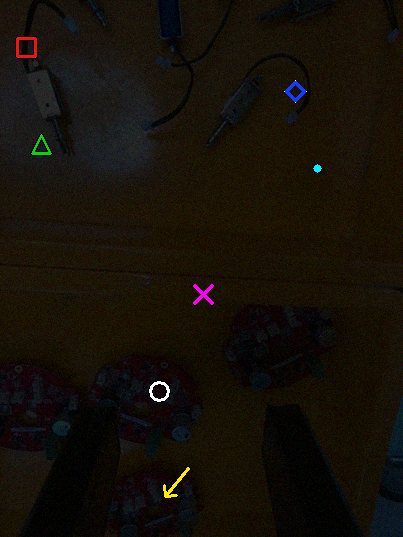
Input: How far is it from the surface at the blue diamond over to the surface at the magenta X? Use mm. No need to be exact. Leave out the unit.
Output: 165
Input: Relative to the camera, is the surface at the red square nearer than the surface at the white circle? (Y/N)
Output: Y.
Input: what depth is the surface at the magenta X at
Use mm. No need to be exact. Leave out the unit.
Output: 199
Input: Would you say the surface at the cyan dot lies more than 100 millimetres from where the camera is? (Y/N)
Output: Y.
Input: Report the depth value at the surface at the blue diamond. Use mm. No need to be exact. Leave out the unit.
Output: 239
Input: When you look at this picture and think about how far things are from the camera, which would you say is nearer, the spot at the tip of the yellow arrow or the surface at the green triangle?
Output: surface at the green triangle
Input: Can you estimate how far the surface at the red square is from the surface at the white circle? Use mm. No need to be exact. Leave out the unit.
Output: 267
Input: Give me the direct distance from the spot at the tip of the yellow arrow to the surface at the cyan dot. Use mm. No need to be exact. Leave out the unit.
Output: 306
